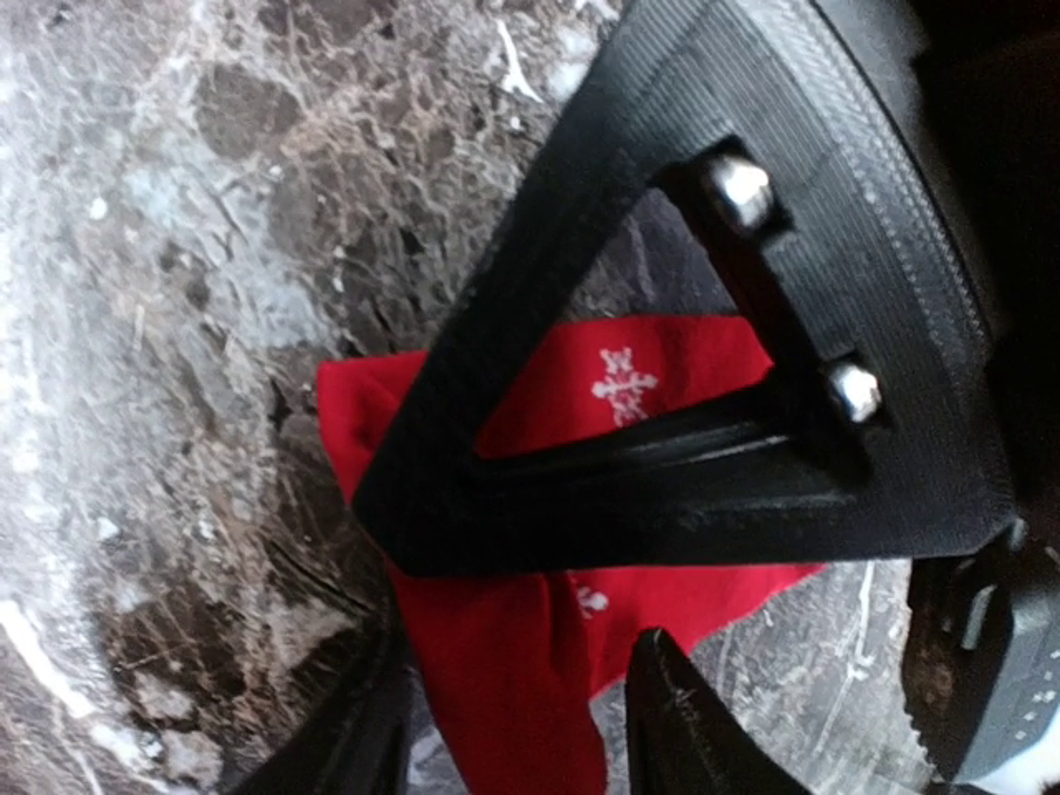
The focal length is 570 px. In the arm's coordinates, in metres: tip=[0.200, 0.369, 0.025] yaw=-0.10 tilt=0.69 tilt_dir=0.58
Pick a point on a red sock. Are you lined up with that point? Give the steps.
Red sock: at (517, 653)
Spot straight below the gripper: (516, 685)
Gap right in the image: about -0.005 m
Gap up in the image: about 0.013 m
Image right, in the arm's axes = (cos(yaw), sin(yaw)) = (cos(-0.10), sin(-0.10)) = (0.995, -0.100)
Image up, in the arm's axes = (-sin(yaw), cos(yaw)) = (0.100, 0.995)
Move = gap right * image right + gap up * image up = -0.005 * (0.995, -0.100) + 0.013 * (0.100, 0.995) = (-0.004, 0.013) m
New position = tip + move = (0.200, 0.369) + (-0.004, 0.013) = (0.196, 0.382) m
Distance to move = sqrt((-0.004)^2 + 0.013^2) = 0.014 m
Lined up (within 0.02 m)? 0.014 < 0.02, so yes
